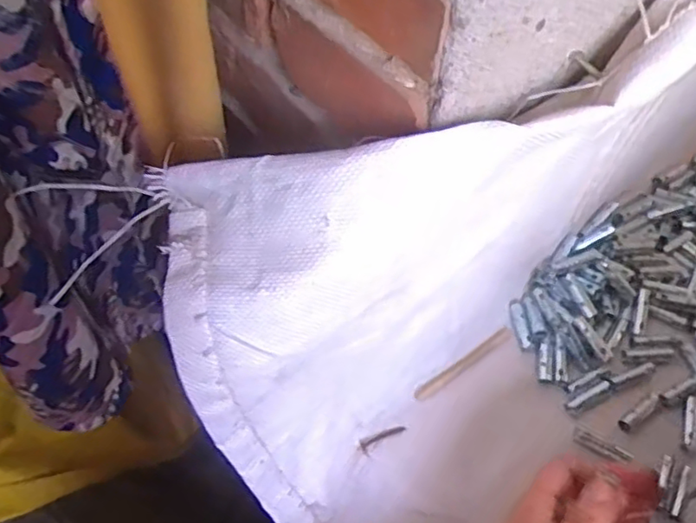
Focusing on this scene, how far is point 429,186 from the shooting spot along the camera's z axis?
10.54 inches

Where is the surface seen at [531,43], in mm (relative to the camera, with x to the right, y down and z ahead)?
(77, -91, 264)

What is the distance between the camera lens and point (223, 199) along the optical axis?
296mm

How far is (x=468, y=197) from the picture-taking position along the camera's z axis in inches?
10.99

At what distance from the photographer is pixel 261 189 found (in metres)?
0.29

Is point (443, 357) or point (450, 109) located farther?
point (443, 357)

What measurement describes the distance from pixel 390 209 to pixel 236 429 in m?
0.17

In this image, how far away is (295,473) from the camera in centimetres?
42.0

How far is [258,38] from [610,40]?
18.5cm

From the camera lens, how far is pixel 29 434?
0.87m

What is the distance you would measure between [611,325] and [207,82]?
365mm

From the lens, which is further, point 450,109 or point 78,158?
point 78,158

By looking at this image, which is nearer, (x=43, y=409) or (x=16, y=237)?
(x=16, y=237)

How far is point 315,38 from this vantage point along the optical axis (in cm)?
30.7

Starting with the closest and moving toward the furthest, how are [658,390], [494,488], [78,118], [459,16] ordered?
[459,16] < [78,118] < [494,488] < [658,390]

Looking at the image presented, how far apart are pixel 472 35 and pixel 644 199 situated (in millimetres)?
396

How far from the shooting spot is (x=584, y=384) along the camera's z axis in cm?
47.6

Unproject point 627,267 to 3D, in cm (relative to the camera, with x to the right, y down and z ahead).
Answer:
(22.9, 0.5, 51.9)

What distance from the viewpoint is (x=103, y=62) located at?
0.31 meters

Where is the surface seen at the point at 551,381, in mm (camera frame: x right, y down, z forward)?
(154, 91, 480)

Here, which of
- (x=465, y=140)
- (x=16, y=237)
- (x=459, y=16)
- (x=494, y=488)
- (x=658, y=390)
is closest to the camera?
(x=459, y=16)

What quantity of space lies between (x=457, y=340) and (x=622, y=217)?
0.616ft

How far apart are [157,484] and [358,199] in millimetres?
753
